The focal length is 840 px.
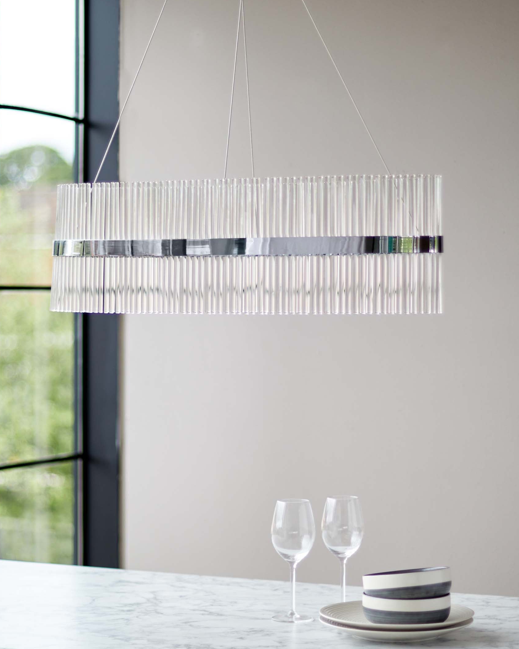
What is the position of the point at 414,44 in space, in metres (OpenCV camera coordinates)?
(0.63, -1.13, 3.41)

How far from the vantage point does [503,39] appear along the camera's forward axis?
130 inches

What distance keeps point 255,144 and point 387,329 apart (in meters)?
0.97

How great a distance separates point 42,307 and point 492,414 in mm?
1943

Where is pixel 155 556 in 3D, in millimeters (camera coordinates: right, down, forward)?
(-463, 1033, 3741)

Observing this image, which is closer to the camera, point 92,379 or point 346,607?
point 346,607

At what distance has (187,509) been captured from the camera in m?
3.68

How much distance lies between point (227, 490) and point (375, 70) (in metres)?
1.86

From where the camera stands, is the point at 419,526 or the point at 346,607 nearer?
the point at 346,607

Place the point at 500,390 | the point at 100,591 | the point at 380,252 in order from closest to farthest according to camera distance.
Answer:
the point at 380,252, the point at 100,591, the point at 500,390

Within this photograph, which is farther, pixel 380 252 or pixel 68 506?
pixel 68 506

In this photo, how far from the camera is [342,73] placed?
11.4ft

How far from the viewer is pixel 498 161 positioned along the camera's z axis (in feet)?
10.8

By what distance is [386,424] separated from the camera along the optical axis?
3.43m

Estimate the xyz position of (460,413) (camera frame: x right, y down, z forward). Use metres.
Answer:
(0.80, 0.35, 3.35)

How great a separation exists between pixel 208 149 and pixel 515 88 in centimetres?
128

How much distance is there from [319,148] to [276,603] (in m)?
2.15

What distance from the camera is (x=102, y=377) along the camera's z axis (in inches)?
151

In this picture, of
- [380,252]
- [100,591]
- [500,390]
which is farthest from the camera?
[500,390]

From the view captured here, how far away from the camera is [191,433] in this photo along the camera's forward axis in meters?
3.68

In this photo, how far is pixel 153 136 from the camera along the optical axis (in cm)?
375

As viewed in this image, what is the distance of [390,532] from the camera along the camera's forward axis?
342 centimetres

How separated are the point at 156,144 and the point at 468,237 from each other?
4.66 ft
